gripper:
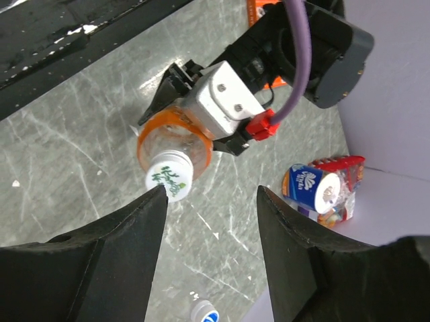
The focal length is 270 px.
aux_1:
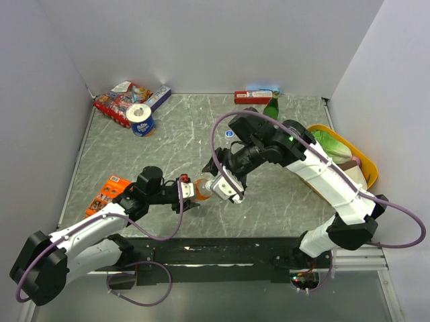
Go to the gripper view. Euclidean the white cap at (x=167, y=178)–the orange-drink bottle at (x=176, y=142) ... 0.035 meters
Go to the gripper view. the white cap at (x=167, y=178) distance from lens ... 0.167 meters
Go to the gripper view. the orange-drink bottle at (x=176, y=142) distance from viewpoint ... 0.192 meters
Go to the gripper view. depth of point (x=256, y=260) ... 0.698 meters
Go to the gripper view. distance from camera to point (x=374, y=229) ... 0.754 meters
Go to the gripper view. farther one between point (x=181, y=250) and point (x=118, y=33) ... point (x=181, y=250)
